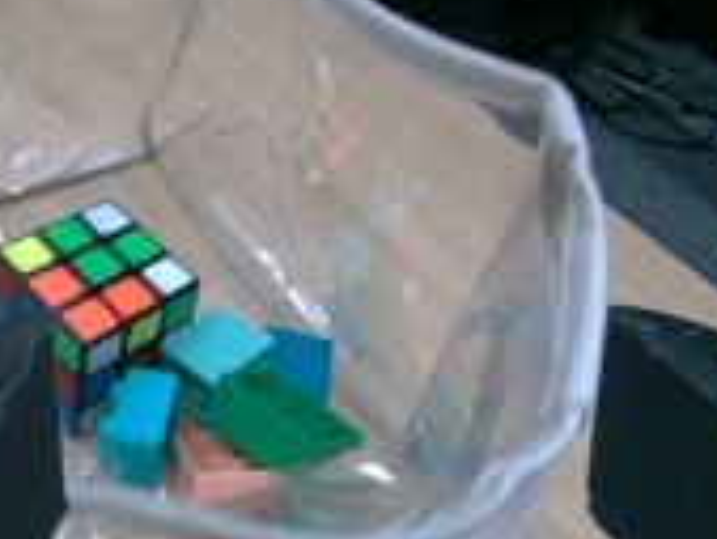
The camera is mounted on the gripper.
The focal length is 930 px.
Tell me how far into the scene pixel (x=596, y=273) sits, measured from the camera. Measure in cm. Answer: Pixel (x=596, y=273) sits about 18.6 cm away.
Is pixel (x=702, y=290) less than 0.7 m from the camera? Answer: Yes
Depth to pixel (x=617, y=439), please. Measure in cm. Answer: 9.8 cm.
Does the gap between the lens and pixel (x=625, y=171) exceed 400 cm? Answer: No
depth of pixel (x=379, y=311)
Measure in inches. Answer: Maybe 17.2 in.
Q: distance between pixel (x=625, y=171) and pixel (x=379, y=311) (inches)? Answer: Looks like 59.2 in.
